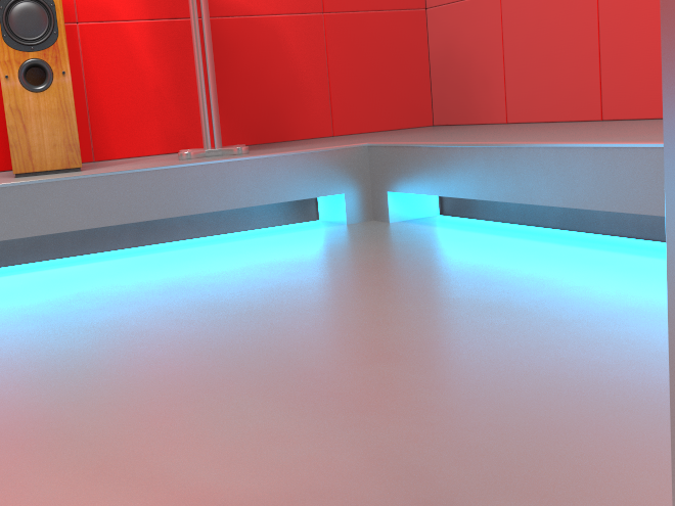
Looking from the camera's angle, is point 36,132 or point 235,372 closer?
point 235,372

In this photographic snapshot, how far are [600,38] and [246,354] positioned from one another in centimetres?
208

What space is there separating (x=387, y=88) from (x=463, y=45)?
14.4 inches

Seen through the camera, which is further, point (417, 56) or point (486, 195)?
point (417, 56)

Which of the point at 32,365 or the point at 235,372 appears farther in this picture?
the point at 32,365

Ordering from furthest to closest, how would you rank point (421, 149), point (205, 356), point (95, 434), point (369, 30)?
point (369, 30) → point (421, 149) → point (205, 356) → point (95, 434)

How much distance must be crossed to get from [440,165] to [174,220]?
0.86 meters

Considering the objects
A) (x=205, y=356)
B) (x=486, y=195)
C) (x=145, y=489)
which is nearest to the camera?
(x=145, y=489)

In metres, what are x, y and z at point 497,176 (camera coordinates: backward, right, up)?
(-2.37, 0.41, 0.20)

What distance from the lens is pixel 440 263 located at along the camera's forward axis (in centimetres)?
213

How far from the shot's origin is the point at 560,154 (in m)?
2.15

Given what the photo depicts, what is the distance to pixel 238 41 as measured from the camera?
3511mm

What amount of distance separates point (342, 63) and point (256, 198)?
1.18 metres

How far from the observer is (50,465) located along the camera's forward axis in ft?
3.47

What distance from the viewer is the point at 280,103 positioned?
3.63 metres

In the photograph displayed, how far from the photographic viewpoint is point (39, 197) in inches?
96.6

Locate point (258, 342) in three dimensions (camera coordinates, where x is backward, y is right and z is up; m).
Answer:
(-1.54, -0.14, -0.15)

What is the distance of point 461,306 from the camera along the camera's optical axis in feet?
5.56

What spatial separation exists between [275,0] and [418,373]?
2.57 m

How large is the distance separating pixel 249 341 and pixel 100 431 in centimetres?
43

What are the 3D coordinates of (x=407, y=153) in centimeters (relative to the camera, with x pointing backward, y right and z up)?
(-273, 21, 30)

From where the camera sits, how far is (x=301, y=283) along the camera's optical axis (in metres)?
2.02

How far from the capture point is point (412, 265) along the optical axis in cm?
214
